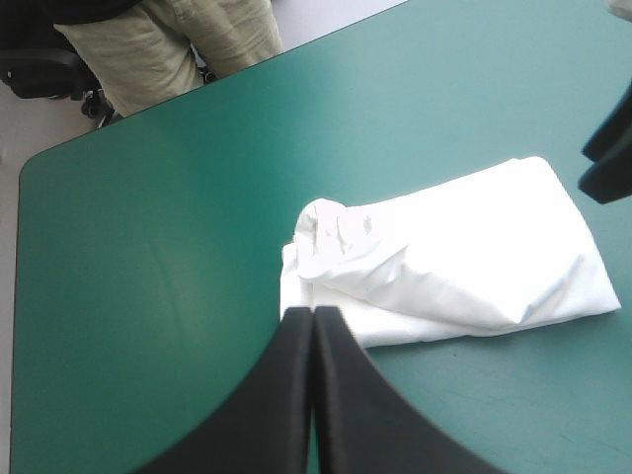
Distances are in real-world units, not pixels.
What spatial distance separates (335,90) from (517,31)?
22.7 cm

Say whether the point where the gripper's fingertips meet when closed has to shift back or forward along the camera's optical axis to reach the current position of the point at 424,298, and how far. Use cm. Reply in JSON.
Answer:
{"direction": "forward", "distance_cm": 31.2}

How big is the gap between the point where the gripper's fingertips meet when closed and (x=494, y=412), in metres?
0.350

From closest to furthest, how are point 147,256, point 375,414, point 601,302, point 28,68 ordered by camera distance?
point 375,414 → point 601,302 → point 147,256 → point 28,68

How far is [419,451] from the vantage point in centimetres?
6.3

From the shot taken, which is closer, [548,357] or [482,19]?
[548,357]

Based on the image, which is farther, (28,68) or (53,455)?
(28,68)

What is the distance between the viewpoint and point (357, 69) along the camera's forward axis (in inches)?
24.75

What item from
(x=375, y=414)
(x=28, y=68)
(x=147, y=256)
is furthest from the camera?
(x=28, y=68)

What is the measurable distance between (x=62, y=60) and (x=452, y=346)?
1447 millimetres

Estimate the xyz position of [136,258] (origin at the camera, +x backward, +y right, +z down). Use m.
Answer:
(-0.581, -0.207, 0.054)

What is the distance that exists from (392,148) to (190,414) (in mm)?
350

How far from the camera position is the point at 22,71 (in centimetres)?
147.4

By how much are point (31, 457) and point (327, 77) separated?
0.541m

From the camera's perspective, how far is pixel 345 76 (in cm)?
62.9

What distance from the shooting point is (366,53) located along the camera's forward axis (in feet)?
2.092

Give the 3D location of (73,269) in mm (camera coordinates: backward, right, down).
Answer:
(-599, -290, 69)

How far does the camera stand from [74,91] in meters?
1.559

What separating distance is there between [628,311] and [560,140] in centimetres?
18.2

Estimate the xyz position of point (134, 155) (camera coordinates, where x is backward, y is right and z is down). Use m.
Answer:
(-0.664, -0.239, -0.077)

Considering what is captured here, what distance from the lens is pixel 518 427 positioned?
1.309 feet

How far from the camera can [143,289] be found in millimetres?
558

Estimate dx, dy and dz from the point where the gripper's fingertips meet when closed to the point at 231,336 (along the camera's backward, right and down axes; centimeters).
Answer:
(-38.3, -8.4, 9.6)

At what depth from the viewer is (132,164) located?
656 millimetres

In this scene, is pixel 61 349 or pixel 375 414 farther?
pixel 61 349

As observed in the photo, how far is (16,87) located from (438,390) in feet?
5.117

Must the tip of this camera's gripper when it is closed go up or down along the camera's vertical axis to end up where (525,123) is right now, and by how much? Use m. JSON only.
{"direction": "up", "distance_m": 0.127}
